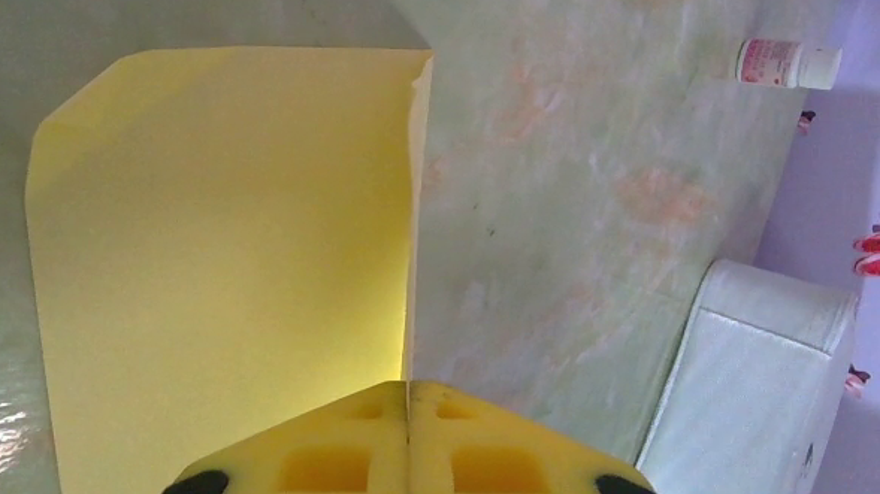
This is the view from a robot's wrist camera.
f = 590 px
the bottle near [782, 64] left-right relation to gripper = Right.
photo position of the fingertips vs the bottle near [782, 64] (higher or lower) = Lower.
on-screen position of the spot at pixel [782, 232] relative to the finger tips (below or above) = Above.
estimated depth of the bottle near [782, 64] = 14 in.
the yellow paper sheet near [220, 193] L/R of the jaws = Left.
